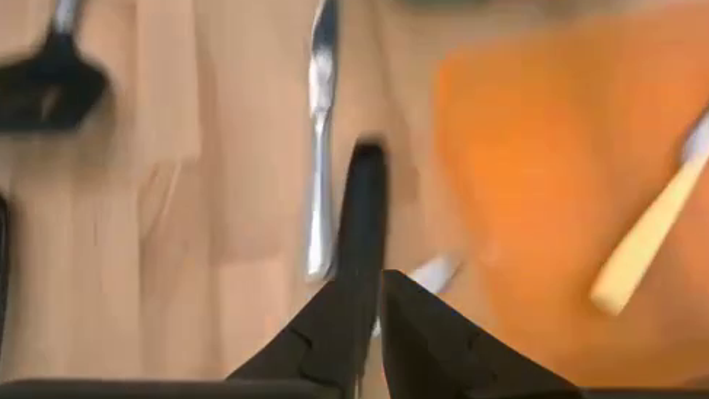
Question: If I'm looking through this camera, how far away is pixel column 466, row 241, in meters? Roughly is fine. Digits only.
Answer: 0.29

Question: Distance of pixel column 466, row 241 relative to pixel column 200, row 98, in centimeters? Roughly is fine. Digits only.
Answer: 21

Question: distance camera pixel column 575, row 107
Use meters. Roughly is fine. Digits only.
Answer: 0.32

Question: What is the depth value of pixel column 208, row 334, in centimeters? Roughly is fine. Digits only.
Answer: 28

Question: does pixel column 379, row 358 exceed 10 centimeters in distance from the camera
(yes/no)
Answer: yes

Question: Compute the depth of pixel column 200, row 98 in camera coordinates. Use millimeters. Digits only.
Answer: 338

